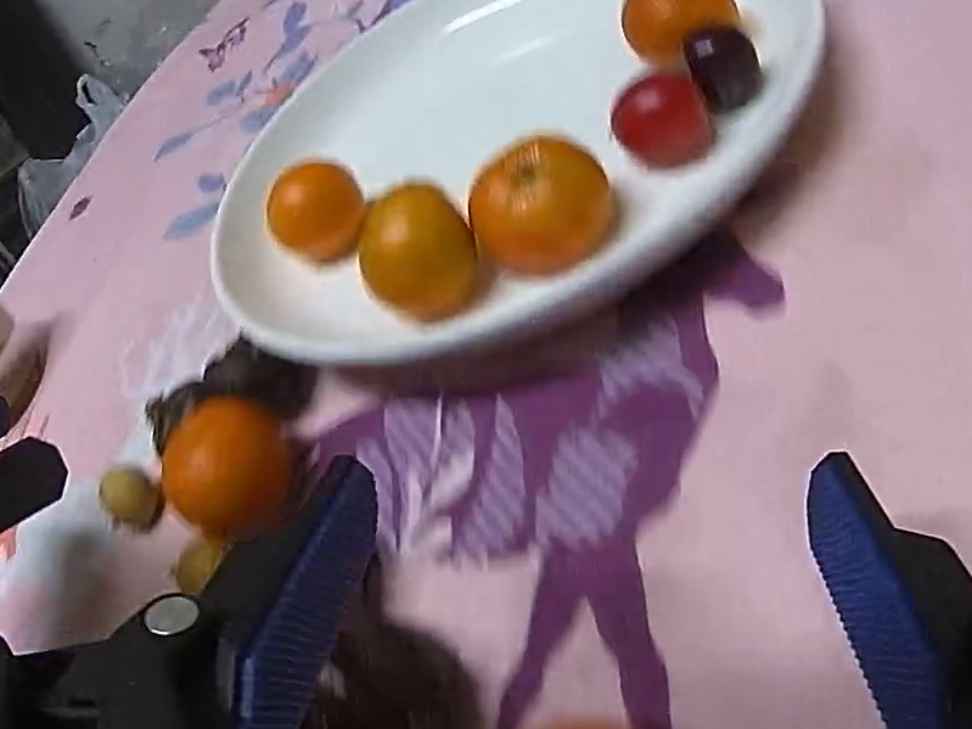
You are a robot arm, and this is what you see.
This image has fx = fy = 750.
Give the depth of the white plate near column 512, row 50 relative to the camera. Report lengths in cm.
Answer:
34.4 cm
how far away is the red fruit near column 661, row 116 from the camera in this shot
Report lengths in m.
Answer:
0.229 m
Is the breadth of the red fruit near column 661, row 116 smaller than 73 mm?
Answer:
yes
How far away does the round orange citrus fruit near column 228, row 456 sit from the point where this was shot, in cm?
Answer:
20.3 cm
